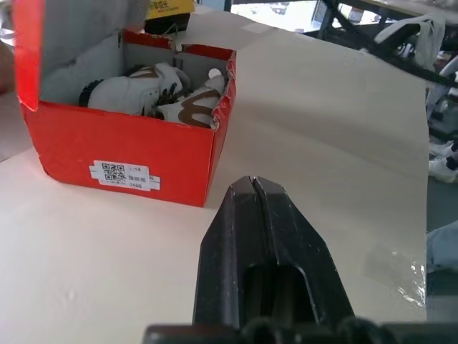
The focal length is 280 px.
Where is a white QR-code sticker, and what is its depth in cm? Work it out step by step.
Location: (119, 175)
Edge pixels: (89, 170), (160, 180)
Apparent span = sqrt((160 - 89)**2 + (180 - 170)**2) = 72 px
True span ~ 6.3 cm
Distance = focal length * true span / apparent span = 280 * 6.3 / 72 = 24.5 cm
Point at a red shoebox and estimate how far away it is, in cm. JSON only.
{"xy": [139, 155], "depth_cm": 22.8}
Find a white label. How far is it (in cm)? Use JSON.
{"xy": [256, 28], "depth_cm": 75.4}
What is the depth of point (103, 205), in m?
0.25
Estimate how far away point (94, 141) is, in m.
0.22
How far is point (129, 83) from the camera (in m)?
0.26
